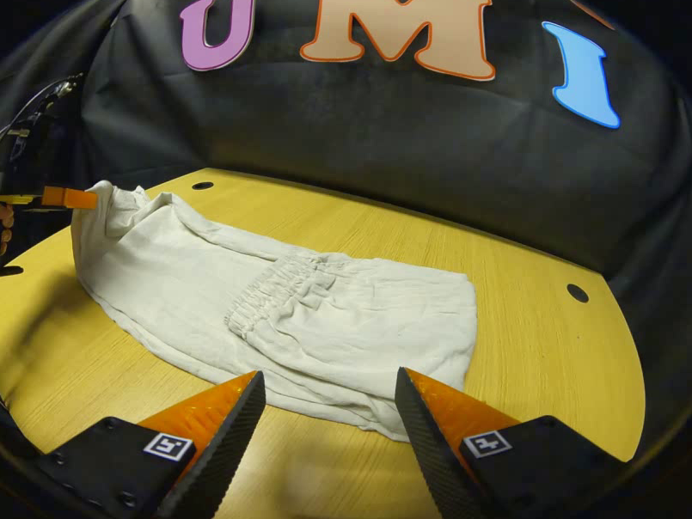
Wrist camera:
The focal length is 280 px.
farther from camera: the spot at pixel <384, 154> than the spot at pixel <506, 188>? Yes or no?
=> Yes
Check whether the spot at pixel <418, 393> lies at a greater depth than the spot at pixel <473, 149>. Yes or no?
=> No
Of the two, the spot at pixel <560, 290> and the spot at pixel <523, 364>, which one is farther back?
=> spot at pixel <560, 290>
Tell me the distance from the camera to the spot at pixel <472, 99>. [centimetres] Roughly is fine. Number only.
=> 38
